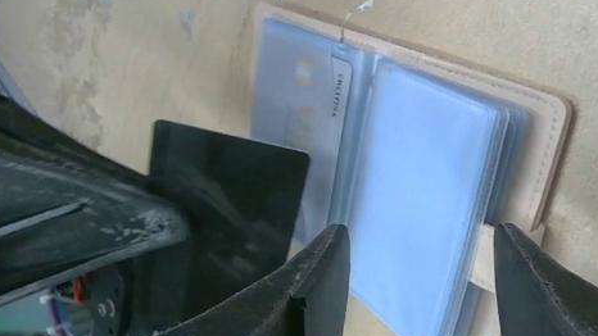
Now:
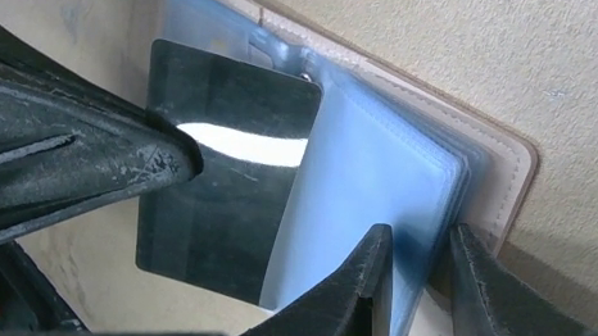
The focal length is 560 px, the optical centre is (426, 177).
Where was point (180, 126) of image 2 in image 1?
moved
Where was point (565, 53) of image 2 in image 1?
out of view
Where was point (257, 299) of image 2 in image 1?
hidden
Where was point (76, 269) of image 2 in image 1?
hidden
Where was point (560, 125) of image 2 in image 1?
out of view
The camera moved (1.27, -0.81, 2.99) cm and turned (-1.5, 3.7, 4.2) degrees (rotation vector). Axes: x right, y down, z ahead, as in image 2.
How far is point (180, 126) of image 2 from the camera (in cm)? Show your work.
Same point in image 1: it moved, so can't triangulate
Estimated depth ≈ 17.8 cm
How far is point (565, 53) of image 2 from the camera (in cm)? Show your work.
Same point in image 1: out of view, so can't triangulate
Estimated depth ≈ 12.9 cm
